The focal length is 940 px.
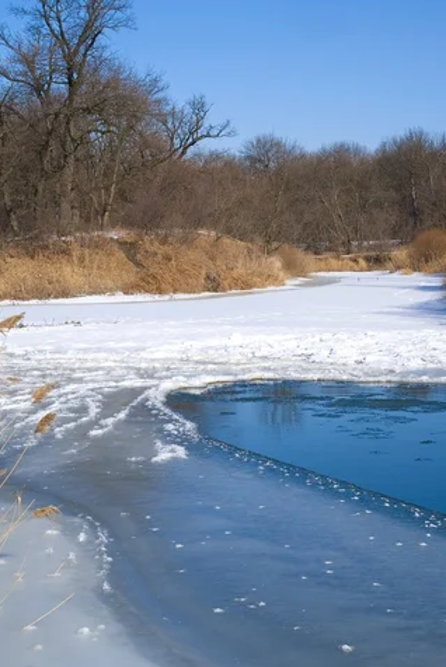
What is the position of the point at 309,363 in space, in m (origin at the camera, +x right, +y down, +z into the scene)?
(1.09, 0.38, 11.93)

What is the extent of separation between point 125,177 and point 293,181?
28.2 m

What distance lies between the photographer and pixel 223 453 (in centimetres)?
739

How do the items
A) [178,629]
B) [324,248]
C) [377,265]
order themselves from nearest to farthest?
[178,629] < [377,265] < [324,248]

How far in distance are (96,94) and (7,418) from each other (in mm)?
26666

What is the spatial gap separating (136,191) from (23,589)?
31.2 meters

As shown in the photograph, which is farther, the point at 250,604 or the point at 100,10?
the point at 100,10

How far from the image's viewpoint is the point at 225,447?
760 cm

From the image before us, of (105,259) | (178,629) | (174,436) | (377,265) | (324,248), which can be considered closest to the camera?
(178,629)

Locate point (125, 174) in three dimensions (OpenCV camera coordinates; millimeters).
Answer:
(-3718, -6067, 36053)

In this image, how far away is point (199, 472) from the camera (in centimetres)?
675

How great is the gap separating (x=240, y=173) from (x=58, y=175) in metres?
15.6

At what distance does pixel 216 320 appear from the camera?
62.3 ft

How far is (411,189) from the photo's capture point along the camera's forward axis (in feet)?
215

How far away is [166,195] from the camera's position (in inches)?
1367

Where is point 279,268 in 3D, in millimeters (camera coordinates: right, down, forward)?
(2137, -2451, 35547)

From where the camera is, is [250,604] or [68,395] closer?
[250,604]

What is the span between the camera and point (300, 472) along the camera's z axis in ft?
22.0

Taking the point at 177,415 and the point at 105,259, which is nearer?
the point at 177,415

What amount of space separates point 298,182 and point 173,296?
38.7m

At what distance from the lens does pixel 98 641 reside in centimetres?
387

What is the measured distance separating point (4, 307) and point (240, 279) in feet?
32.6

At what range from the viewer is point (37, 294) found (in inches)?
1113
